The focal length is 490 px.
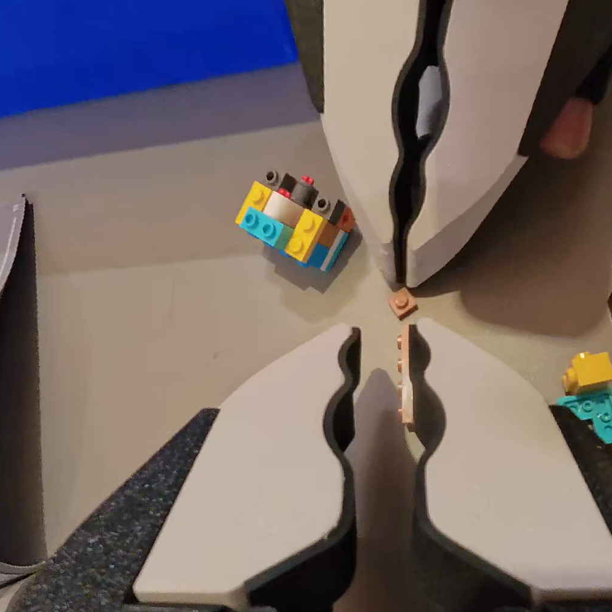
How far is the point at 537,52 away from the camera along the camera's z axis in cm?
11.5

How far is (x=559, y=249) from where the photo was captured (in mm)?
155

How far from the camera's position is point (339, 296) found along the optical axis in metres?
0.179

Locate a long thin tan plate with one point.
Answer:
[407,375]

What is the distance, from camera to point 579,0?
10.8cm

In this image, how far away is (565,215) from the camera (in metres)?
0.159

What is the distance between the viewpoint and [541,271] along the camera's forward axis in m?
0.155

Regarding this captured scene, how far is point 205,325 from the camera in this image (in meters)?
0.195

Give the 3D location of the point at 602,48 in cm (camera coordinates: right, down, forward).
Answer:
(6.8, -5.9, 10.9)

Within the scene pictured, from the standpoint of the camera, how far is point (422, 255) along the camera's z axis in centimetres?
15.1

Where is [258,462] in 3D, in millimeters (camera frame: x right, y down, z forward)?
(-8, 27, 82)
